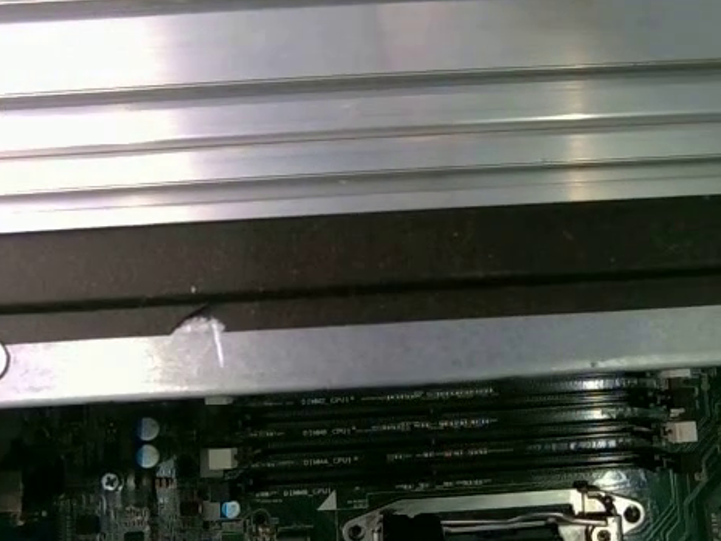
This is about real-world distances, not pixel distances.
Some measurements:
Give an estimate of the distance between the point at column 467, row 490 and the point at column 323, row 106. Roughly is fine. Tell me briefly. I get 0.16 m.
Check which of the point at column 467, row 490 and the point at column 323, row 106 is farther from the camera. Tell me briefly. The point at column 323, row 106, by depth.
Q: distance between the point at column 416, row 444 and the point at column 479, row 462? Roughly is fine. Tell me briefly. roughly 0.02 m
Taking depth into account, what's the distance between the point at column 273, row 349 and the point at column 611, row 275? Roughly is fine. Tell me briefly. Best guess: 0.04 m.
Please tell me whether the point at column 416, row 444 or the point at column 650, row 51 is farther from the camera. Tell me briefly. The point at column 650, row 51, I'd say.
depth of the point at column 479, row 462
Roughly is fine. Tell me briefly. It's about 0.20 m away.
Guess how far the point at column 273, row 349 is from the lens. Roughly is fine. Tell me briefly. It's 0.06 m away.
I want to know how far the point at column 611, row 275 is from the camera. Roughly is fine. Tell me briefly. Depth: 0.06 m.
